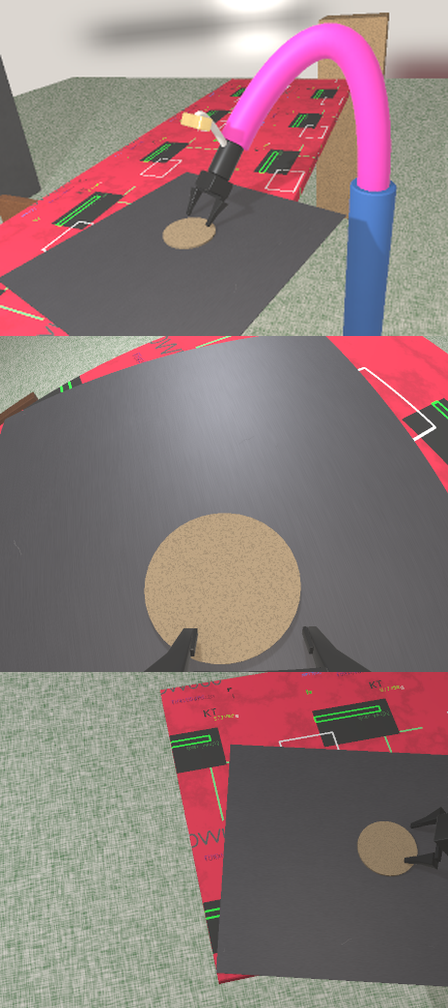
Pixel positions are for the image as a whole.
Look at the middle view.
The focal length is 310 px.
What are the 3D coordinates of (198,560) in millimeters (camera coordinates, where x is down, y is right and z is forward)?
(36, -16, 194)

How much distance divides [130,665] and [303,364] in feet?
1.03

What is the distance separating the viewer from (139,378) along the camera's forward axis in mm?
311

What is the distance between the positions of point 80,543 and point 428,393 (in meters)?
0.37

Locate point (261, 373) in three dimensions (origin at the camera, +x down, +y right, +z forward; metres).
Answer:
(-0.133, 0.037, 0.292)

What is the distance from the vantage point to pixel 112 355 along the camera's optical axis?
1.73 metres

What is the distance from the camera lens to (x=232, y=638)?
0.548ft

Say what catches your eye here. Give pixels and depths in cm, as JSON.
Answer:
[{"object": "coaster", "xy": [224, 587], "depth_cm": 18.4}]

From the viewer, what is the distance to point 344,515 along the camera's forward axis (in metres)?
0.20

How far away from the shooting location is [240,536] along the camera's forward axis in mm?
200

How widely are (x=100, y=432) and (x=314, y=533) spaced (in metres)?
0.21

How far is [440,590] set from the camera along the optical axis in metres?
0.17

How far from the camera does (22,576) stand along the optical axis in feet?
0.68

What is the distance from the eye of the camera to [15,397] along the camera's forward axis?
1703mm

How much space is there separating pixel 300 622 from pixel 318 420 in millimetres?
169
